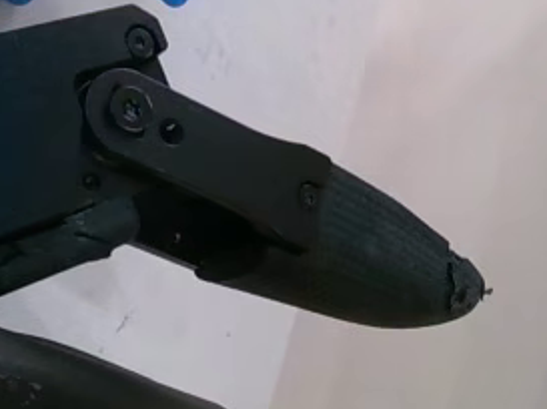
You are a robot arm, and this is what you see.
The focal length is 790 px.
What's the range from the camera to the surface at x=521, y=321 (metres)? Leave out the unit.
0.723
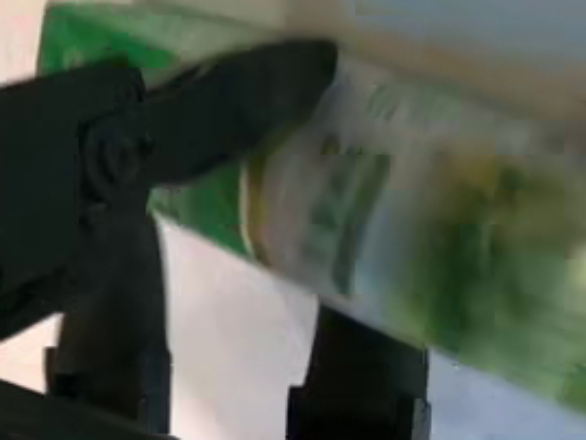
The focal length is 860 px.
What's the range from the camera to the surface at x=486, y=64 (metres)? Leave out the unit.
0.162
